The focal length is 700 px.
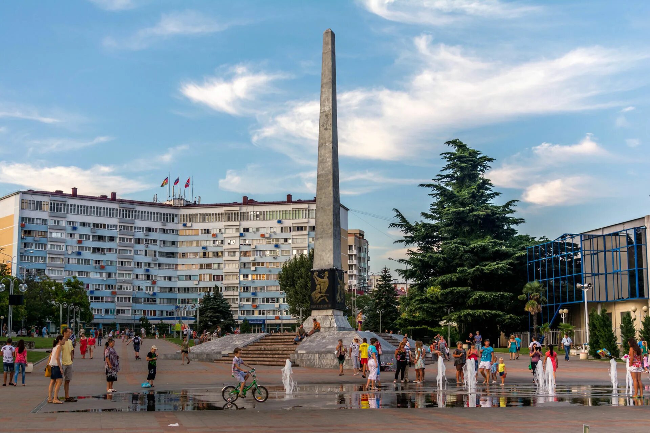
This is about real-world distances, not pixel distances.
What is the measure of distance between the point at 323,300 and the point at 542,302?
2042cm

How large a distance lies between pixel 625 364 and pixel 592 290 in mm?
16829

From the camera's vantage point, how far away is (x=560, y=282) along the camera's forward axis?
5178cm

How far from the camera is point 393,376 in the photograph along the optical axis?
26.1 meters

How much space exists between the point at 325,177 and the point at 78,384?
17825 mm

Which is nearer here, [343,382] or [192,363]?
[343,382]

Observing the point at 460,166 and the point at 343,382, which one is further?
the point at 460,166

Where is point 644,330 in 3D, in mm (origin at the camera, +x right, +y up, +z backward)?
(17290, -6160, -37812)

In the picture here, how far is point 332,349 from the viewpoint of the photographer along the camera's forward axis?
101 feet

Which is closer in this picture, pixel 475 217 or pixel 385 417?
pixel 385 417

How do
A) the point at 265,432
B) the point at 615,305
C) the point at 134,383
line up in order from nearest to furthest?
the point at 265,432 < the point at 134,383 < the point at 615,305

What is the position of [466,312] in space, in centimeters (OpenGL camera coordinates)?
(1024, -692, -5056)

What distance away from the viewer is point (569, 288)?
52.7m

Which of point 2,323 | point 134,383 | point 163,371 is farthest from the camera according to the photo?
point 2,323

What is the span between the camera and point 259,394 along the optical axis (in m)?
16.4

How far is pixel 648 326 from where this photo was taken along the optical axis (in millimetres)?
37156

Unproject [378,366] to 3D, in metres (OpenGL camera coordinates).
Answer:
(1.53, -4.30, -20.02)

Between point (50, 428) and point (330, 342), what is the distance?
21.1 meters

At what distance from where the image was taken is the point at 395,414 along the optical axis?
1366cm

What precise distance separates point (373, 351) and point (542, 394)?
4.92m

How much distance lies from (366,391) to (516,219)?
38983 mm

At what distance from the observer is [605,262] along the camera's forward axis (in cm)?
4978

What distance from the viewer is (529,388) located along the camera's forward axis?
20.4 m
